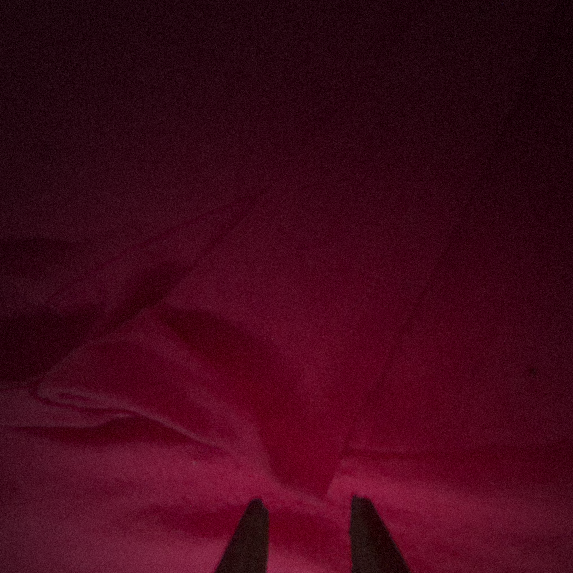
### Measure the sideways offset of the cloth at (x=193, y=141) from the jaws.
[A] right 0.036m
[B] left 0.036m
B

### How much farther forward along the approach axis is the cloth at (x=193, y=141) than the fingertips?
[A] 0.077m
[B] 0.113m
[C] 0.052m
A

